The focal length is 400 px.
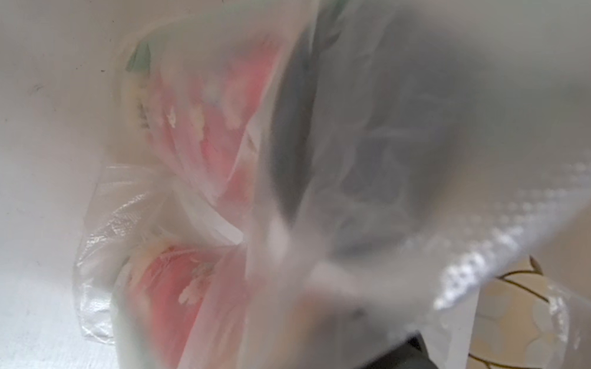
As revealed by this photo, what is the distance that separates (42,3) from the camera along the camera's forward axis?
0.661ft

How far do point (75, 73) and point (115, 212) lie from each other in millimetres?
82

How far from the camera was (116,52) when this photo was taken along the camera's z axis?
23.3 cm

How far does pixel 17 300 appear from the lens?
0.672 ft

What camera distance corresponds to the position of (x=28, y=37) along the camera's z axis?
19.8 cm

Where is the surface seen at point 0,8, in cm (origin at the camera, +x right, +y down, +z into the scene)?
(-15.3, -8.6, 18.8)

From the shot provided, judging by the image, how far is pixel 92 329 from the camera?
236 millimetres

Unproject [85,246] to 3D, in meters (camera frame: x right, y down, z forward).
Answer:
(-0.128, 0.036, 0.228)

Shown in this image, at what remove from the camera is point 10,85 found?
194mm

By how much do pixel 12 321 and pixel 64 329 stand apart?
29mm

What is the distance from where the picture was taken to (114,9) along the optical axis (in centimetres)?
23.0

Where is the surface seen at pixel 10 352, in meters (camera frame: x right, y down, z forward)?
(-0.158, 0.087, 0.204)

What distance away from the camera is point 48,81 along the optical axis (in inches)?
8.14

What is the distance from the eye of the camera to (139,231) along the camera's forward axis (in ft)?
0.827
